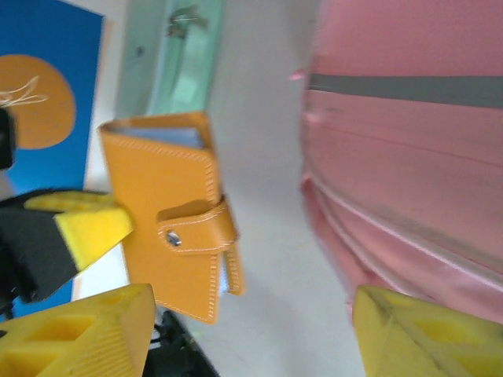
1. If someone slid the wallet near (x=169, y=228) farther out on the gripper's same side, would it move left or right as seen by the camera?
Left.
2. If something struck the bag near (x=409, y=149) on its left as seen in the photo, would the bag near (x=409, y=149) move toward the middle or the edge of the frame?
The edge.
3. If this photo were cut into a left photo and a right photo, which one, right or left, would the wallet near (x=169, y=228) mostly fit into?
Left.
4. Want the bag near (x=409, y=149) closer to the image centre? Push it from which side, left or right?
Right.
